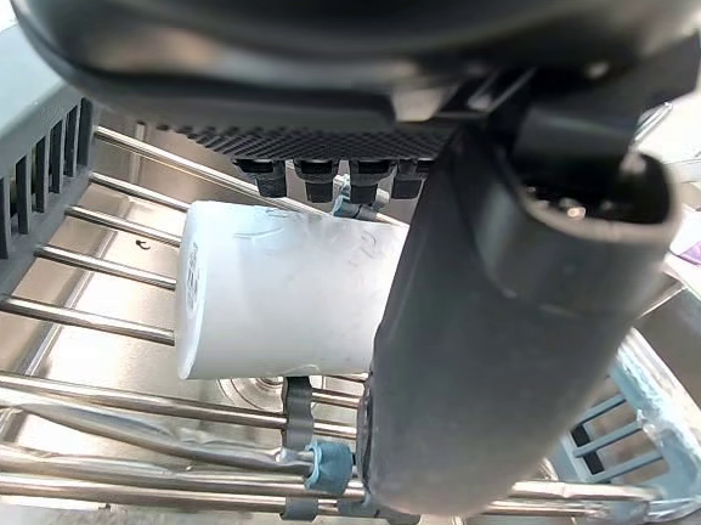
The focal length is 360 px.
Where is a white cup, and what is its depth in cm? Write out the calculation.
Pixel: (276, 304)
Opposite edges: (280, 375), (296, 212)
Apparent size = sqrt((296 - 280)^2 + (375 - 212)^2) = 164 px
True size ≈ 6.4 cm
Distance from the camera = focal length * true size / apparent size = 360 * 6.4 / 164 = 14.0 cm
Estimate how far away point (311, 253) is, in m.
0.139
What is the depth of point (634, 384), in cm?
23.7
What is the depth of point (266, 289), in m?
0.128
